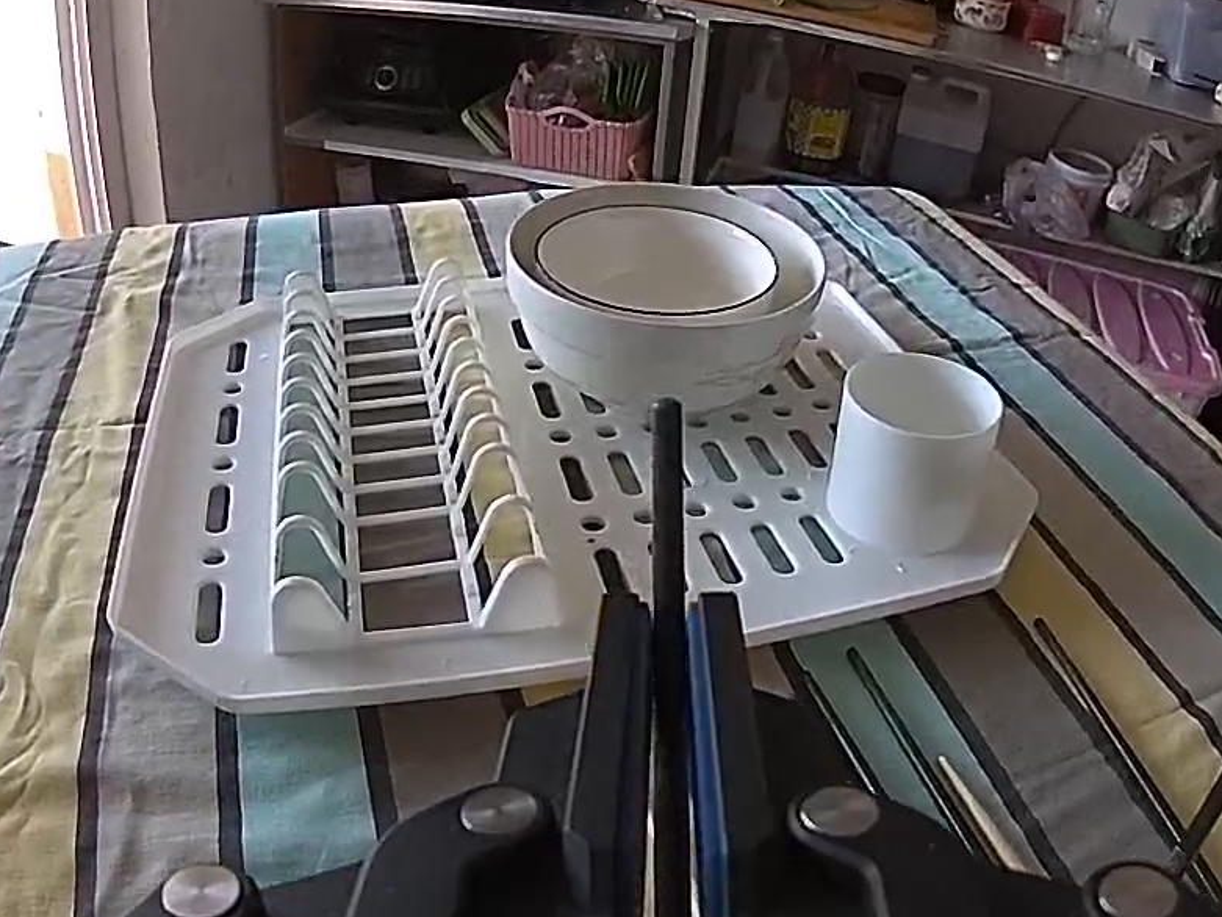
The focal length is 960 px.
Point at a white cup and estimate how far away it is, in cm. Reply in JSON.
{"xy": [881, 448], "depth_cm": 38.2}
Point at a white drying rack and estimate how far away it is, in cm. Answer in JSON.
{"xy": [376, 504], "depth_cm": 40.1}
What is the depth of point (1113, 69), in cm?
142.0
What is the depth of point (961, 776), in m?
0.315
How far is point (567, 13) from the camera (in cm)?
136.6
